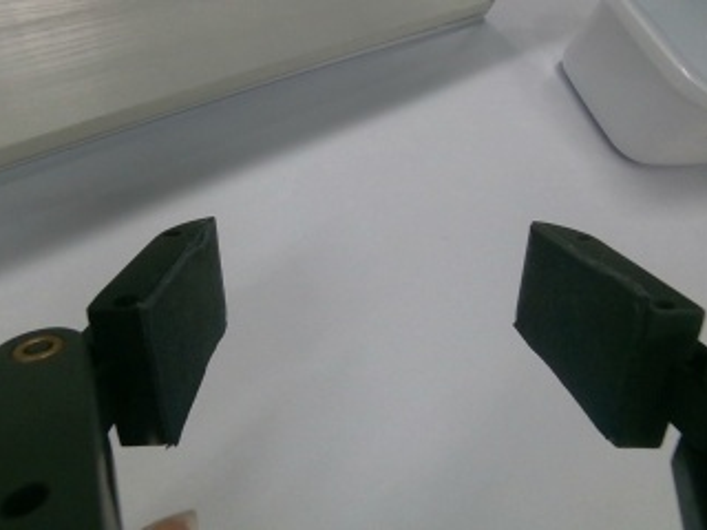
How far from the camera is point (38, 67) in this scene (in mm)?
211

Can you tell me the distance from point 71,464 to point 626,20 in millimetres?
379

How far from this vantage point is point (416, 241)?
24.3 centimetres

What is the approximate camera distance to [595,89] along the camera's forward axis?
0.345 m

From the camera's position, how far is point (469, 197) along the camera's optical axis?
0.885 feet

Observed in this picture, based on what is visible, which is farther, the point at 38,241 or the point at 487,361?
the point at 487,361

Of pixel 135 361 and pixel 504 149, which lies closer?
pixel 135 361

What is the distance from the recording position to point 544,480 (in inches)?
7.85

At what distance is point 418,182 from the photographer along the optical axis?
0.866 ft

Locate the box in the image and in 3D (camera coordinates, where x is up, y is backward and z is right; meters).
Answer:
(683, 76), at (0.109, -0.280, 0.191)

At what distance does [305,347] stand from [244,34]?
0.586 feet

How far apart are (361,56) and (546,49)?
168 millimetres

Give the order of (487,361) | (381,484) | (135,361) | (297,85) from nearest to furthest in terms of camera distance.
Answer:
(135,361) < (381,484) < (487,361) < (297,85)

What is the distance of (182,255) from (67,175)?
5.99 inches

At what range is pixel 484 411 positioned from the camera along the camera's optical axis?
207 mm

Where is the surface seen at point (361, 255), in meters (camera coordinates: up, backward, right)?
(0.005, -0.229, 0.003)

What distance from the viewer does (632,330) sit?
7.8 centimetres

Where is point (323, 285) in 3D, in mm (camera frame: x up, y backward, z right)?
(-9, -214, -13)
